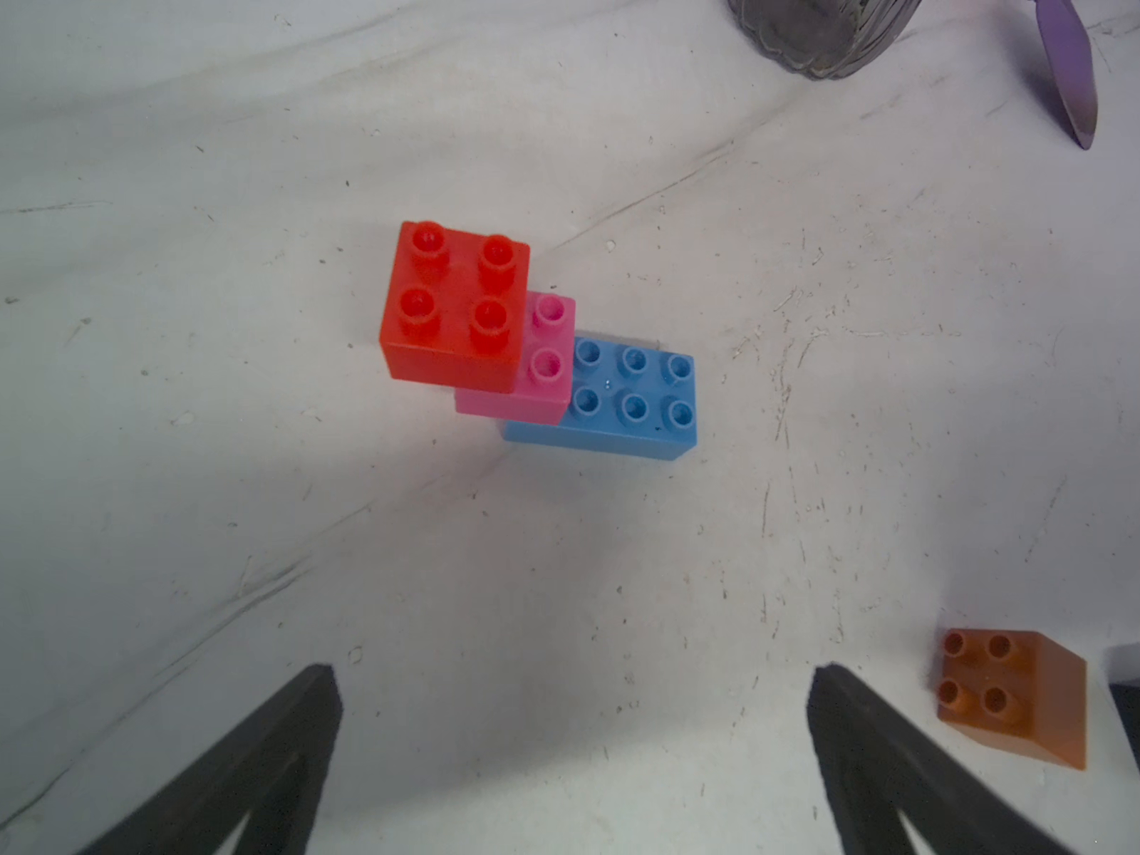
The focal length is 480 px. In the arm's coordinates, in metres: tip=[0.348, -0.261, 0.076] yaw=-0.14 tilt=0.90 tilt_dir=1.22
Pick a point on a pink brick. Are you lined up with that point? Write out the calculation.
Pink brick: at (548, 355)
Spot straight below the gripper: (535, 675)
Gap right in the picture ≈ -0.006 m, ignoring height (the point only appears right of the landing spot because of the viewpoint)
Gap up in the picture ≈ 0.076 m
Picture right, in the arm's axes = (cos(yaw), sin(yaw)) = (cos(-0.14), sin(-0.14)) = (0.990, -0.140)
Picture up, in the arm's axes = (-sin(yaw), cos(yaw)) = (0.140, 0.990)
Move = gap right × picture right + gap up × picture up = -0.006 × (0.990, -0.140) + 0.076 × (0.140, 0.990) = (0.005, 0.076) m
New position = tip + move = (0.348, -0.261) + (0.005, 0.076) = (0.353, -0.185) m
Length of the move = √(0.005² + 0.076²) = 0.076 m
Lined up (within 0.02 m)? 0.076 ≥ 0.02, so no
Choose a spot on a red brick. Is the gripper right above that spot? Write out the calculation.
Red brick: at (454, 300)
Spot straight below the gripper: (535, 675)
Gap right in the picture ≈ -0.031 m
Gap up in the picture ≈ 0.078 m
Picture right, in the arm's axes = (cos(yaw), sin(yaw)) = (cos(-0.14), sin(-0.14)) = (0.990, -0.140)
Picture up, in the arm's axes = (-sin(yaw), cos(yaw)) = (0.140, 0.990)
Move = gap right × picture right + gap up × picture up = -0.031 × (0.990, -0.140) + 0.078 × (0.140, 0.990) = (-0.020, 0.082) m
New position = tip + move = (0.348, -0.261) + (-0.020, 0.082) = (0.328, -0.179) m
Length of the move = √((-0.020)² + 0.082²) = 0.084 m
Lined up (within 0.02 m)? 0.084 ≥ 0.02, so no
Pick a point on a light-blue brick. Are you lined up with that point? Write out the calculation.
Light-blue brick: at (635, 400)
Spot straight below the gripper: (535, 675)
Gap right in the picture ≈ 0.027 m
Gap up in the picture ≈ 0.075 m
Picture right, in the arm's axes = (cos(yaw), sin(yaw)) = (cos(-0.14), sin(-0.14)) = (0.990, -0.140)
Picture up, in the arm's axes = (-sin(yaw), cos(yaw)) = (0.140, 0.990)
Move = gap right × picture right + gap up × picture up = 0.027 × (0.990, -0.140) + 0.075 × (0.140, 0.990) = (0.037, 0.070) m
New position = tip + move = (0.348, -0.261) + (0.037, 0.070) = (0.385, -0.191) m
Length of the move = √(0.037² + 0.070²) = 0.079 m
Lined up (within 0.02 m)? 0.079 ≥ 0.02, so no
